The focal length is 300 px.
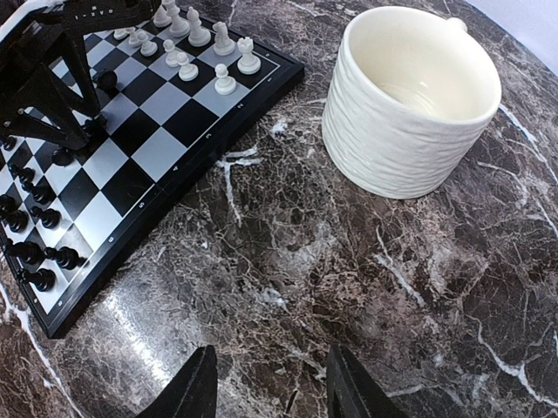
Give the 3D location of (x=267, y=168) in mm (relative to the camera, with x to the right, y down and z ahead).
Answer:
(-3, -28, 205)

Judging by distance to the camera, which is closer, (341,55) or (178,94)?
(341,55)

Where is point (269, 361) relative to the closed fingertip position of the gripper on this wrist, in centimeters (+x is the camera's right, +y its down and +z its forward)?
(-0.1, 4.1, 7.2)

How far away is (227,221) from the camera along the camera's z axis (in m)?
0.195

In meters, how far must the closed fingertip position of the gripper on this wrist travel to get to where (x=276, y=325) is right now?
0.081

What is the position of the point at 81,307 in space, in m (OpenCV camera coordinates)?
(-0.134, 0.070, 0.175)

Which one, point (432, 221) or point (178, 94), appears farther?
point (178, 94)

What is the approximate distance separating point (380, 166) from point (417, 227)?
0.190 ft

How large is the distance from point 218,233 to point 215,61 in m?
0.139

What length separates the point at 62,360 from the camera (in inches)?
6.70

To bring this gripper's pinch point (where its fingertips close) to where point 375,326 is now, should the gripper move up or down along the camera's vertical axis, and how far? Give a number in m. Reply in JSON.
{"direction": "down", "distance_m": 0.021}

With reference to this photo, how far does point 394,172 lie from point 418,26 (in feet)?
0.307

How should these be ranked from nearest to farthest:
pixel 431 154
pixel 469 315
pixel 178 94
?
pixel 431 154
pixel 469 315
pixel 178 94

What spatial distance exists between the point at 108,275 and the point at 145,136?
103mm

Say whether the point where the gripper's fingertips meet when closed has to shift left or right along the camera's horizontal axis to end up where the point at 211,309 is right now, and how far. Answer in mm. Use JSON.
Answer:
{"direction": "left", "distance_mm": 38}

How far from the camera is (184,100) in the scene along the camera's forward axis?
209 millimetres

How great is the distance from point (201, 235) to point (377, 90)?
138mm

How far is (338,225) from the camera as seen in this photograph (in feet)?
0.620

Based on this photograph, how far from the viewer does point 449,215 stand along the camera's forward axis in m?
0.185

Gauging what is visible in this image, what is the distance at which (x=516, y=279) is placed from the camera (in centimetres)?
16.6

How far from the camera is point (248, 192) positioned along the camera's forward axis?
200 millimetres

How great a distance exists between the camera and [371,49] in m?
0.157

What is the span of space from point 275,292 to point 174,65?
193 millimetres

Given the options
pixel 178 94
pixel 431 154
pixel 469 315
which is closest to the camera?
pixel 431 154

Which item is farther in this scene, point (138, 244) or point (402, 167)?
point (138, 244)

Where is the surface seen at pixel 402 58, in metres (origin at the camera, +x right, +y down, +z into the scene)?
(0.086, -0.099, 0.166)

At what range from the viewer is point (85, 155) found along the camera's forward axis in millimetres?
202
